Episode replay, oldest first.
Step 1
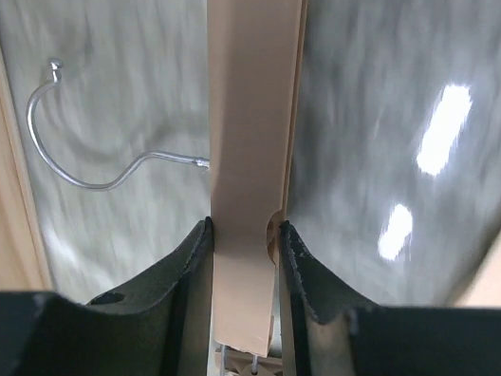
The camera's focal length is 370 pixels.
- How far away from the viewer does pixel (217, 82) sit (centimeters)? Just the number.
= 11.4
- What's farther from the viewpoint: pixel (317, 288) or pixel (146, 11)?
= pixel (146, 11)
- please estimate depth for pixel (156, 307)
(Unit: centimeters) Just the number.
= 6.6
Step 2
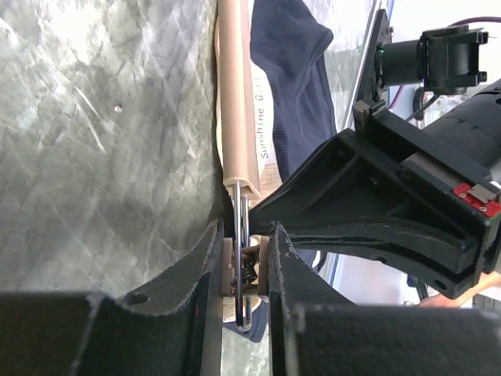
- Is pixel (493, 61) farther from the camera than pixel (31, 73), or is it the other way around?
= pixel (493, 61)
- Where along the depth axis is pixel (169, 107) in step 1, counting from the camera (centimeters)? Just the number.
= 15.1
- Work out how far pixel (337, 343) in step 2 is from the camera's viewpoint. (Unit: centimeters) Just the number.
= 3.1
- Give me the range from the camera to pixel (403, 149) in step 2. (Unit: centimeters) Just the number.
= 19.0
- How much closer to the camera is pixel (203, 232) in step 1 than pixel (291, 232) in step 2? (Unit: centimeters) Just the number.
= 7.4
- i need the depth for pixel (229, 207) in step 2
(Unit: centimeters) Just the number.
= 26.3
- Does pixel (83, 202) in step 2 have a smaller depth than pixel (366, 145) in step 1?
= No.
